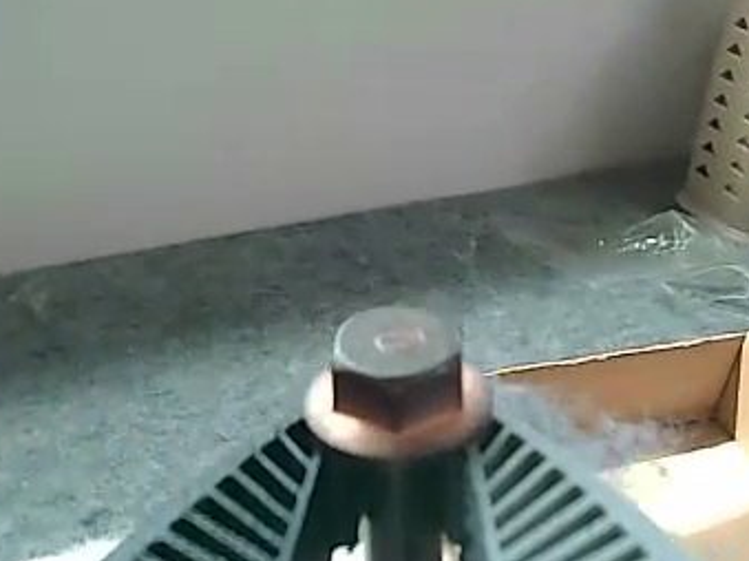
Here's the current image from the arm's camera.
object width the bolt seen at x=394, y=354 (cm)	1.5
the bolt seen at x=394, y=354 z-depth (cm)	11.8
